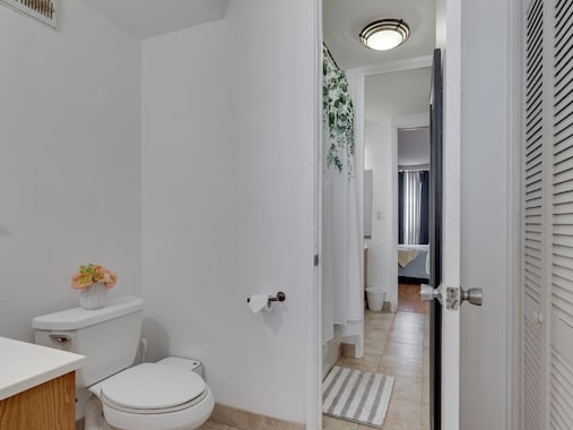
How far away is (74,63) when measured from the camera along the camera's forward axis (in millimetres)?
1776

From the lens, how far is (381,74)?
2.81 meters

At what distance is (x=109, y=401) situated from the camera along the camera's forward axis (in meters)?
1.39

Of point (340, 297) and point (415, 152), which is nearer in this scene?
point (340, 297)

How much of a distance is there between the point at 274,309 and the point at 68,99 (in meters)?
1.42

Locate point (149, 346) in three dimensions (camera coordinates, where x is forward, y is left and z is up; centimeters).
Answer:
(209, 79, -76)

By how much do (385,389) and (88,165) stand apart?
213 cm

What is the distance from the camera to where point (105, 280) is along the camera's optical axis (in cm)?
164

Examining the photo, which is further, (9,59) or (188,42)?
(188,42)

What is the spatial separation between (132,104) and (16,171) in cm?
73

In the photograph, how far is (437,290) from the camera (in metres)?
1.10

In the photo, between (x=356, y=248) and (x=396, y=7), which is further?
(x=356, y=248)

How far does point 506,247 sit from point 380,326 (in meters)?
2.21

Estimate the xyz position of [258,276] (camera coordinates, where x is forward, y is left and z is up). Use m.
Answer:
(1.80, 0.14, -0.31)

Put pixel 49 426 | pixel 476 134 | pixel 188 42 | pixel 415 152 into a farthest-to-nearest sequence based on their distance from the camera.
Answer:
pixel 415 152 > pixel 188 42 > pixel 476 134 > pixel 49 426

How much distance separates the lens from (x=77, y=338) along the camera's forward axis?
4.90 feet

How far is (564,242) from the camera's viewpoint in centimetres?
93

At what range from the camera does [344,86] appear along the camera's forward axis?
7.75ft

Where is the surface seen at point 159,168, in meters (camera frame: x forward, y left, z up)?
(2.08, 0.73, 0.27)

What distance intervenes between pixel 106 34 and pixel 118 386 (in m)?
1.73

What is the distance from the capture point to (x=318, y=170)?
5.59 feet

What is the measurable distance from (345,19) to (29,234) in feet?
6.70

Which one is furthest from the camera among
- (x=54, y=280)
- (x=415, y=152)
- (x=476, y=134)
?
(x=415, y=152)
